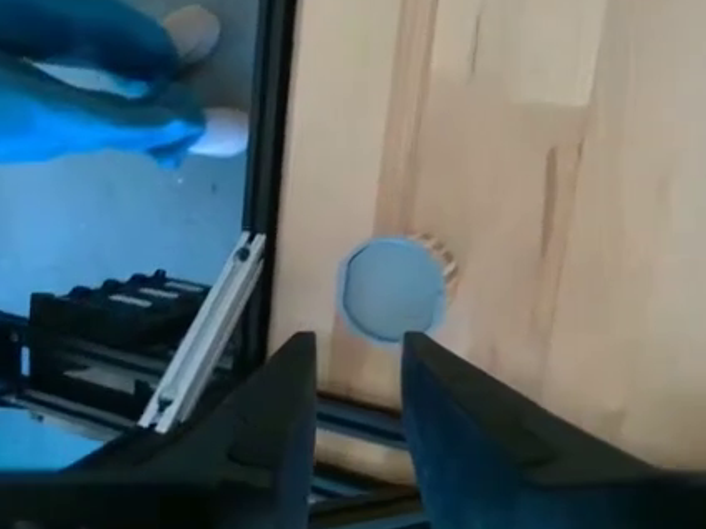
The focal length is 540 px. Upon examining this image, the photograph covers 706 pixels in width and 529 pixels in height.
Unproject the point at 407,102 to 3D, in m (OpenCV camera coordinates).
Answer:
(0.034, -0.104, 0.347)

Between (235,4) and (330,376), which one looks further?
(235,4)

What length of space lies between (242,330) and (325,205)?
11.3cm

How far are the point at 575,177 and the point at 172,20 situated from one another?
3.717ft

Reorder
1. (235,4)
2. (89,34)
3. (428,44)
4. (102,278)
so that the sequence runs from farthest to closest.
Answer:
(102,278), (235,4), (89,34), (428,44)

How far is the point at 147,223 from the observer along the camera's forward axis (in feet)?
4.43

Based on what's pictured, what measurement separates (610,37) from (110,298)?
448mm

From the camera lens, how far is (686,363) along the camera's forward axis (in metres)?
0.32

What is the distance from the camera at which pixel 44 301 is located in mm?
453

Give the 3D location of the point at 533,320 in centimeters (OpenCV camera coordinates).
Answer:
(11.1, 3.4, 34.2)

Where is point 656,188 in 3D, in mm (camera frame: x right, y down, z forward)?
(169, -43, 313)

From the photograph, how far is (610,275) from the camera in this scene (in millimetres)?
326

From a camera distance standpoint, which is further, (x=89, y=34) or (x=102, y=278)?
(x=102, y=278)

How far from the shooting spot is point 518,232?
338 millimetres

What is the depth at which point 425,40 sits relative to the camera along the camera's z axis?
33.9 cm

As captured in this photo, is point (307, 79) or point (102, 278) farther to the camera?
point (102, 278)

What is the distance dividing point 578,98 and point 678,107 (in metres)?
0.05

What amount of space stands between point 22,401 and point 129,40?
2.663 feet

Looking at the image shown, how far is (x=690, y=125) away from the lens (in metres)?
0.30

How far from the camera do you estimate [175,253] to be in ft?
4.39

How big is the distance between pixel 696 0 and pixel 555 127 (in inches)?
3.60

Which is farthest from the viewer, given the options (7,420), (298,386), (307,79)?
(7,420)

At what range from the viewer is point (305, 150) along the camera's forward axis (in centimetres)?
37.3
